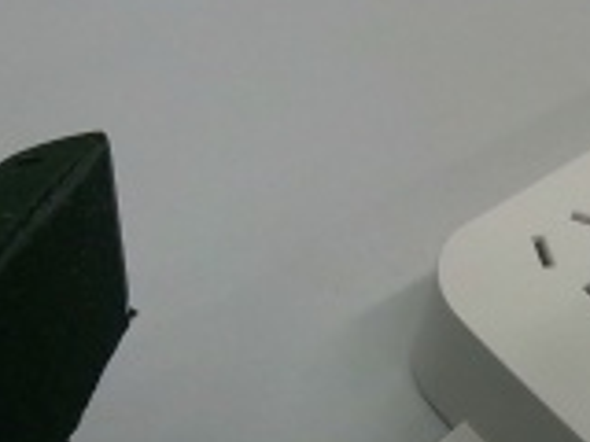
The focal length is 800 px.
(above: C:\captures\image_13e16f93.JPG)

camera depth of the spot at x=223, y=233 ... 19.9 cm
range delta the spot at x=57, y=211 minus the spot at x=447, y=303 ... -5.5 cm
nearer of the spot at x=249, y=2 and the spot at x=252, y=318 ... the spot at x=252, y=318
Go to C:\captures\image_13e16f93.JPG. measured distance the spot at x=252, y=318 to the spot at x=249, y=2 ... 13.0 cm
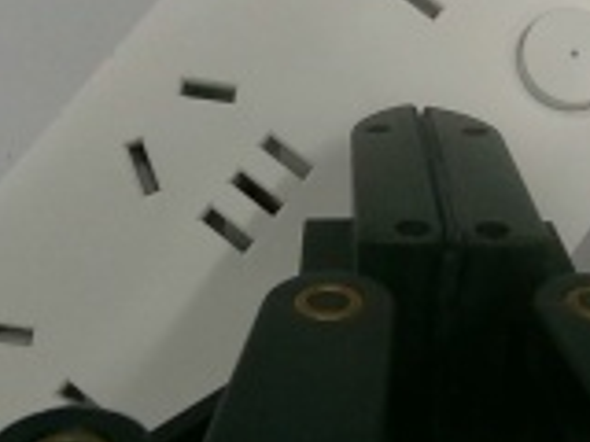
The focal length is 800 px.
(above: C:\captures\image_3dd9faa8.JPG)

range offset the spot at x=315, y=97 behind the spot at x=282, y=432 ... 5.2 cm
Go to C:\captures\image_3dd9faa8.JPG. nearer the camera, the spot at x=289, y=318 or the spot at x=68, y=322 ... the spot at x=289, y=318
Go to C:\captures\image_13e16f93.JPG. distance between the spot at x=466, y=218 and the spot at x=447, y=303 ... 5.9 cm
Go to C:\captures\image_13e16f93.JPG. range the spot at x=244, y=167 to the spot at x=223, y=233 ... 2.4 cm
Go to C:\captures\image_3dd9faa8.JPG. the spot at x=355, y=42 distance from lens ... 11.4 cm
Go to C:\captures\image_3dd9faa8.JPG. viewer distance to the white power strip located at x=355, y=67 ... 11.4 cm
